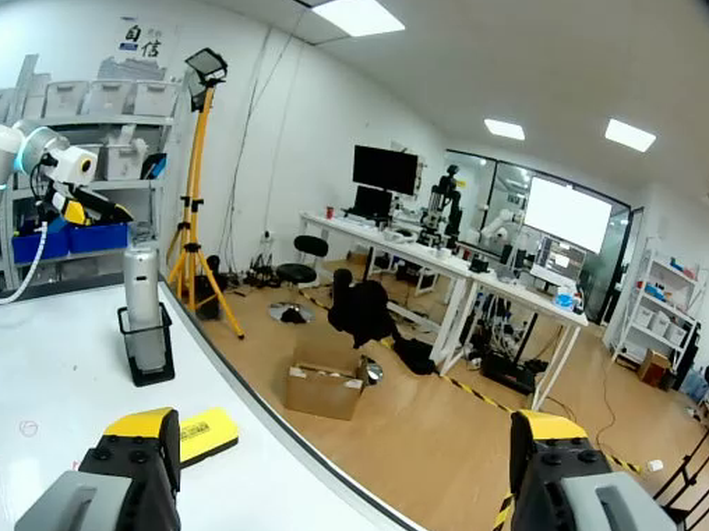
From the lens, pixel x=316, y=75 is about 2.8 m away.
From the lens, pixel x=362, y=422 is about 1.3 m away.
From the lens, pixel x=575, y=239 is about 1.5 m away.
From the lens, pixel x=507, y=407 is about 1.6 m away.
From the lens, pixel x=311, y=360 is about 1.5 m away.
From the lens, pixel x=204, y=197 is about 2.3 m away.
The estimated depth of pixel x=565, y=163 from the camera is 4.1 m.
